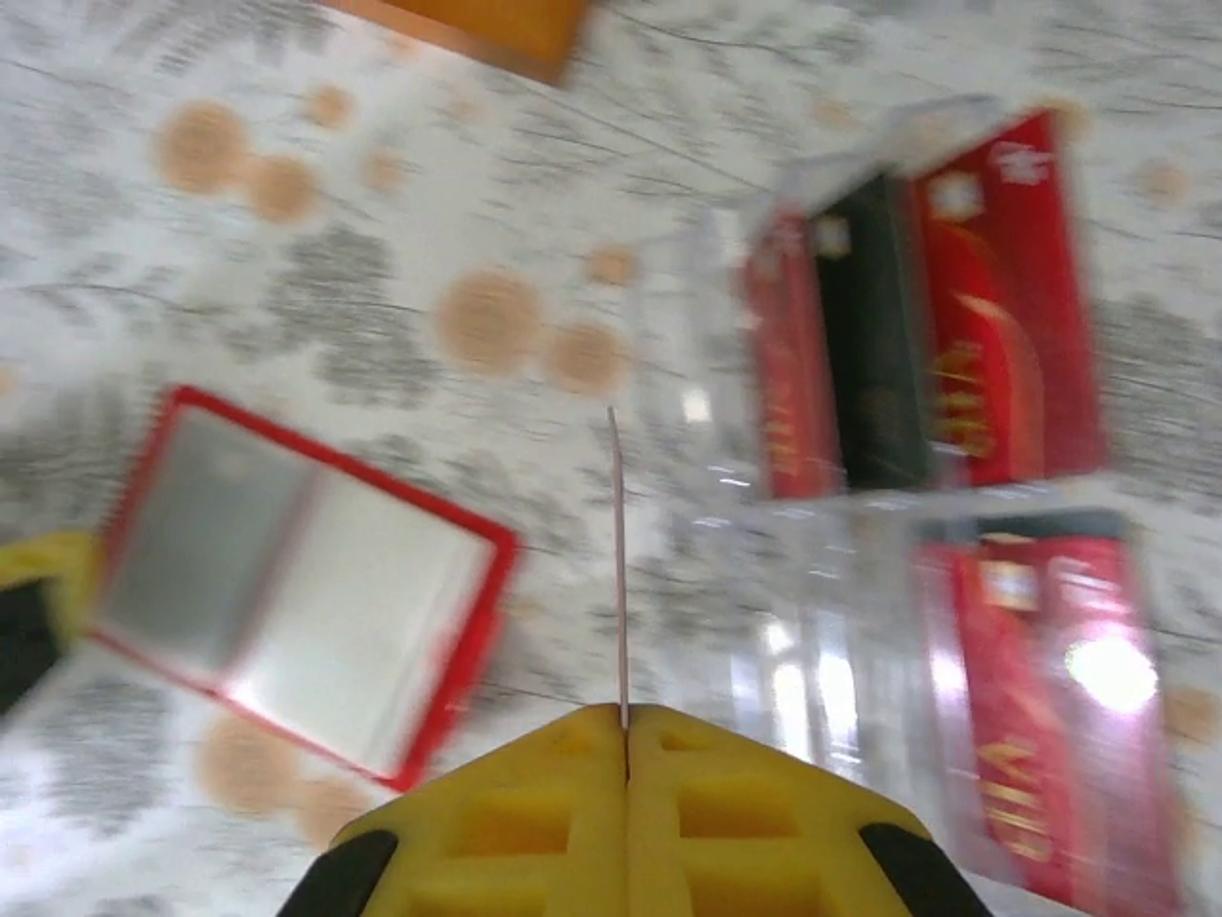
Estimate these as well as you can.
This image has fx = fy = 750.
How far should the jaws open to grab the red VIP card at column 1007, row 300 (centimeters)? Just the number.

3.5

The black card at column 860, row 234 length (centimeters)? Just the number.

8.3

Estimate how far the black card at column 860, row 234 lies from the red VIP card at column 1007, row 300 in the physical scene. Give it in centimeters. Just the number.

4.4

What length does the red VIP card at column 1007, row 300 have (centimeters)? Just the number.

8.4

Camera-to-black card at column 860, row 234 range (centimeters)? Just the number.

20.2

